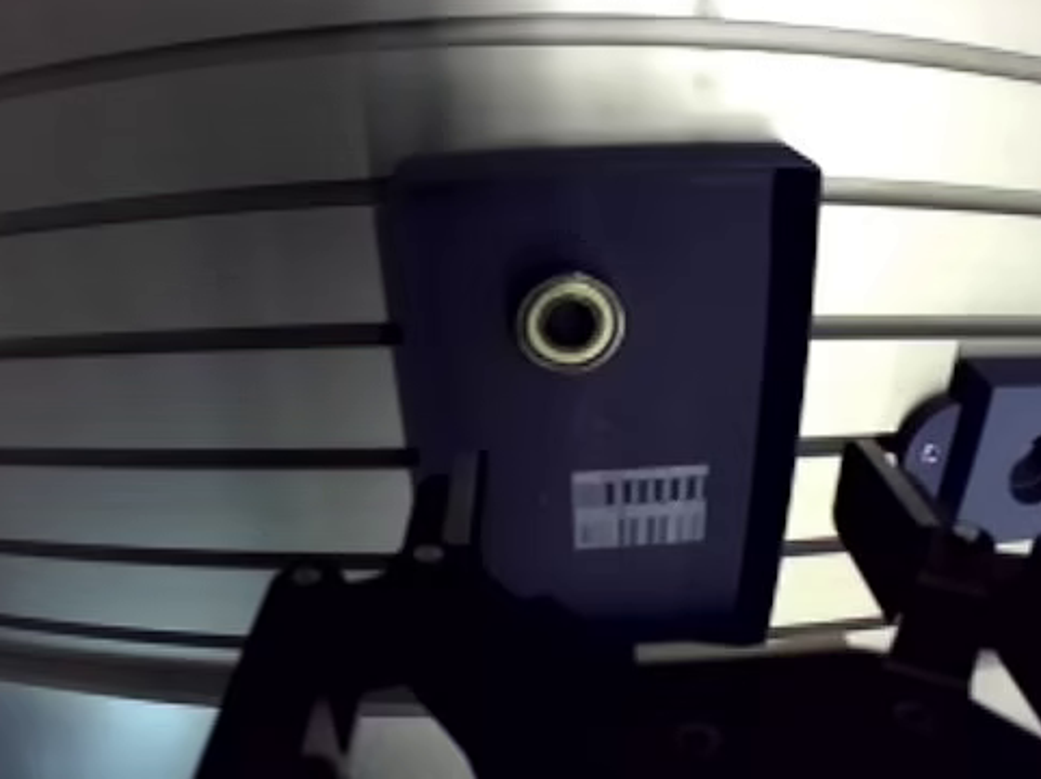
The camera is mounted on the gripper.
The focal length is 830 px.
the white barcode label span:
0.051 metres
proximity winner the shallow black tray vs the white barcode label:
the shallow black tray
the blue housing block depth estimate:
0.299 metres
